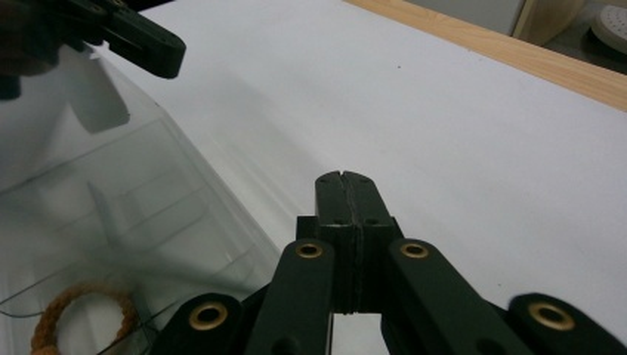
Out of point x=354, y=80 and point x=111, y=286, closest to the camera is point x=111, y=286.
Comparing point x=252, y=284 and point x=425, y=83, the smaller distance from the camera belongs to point x=252, y=284.
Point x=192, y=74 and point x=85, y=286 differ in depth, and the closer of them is point x=85, y=286.
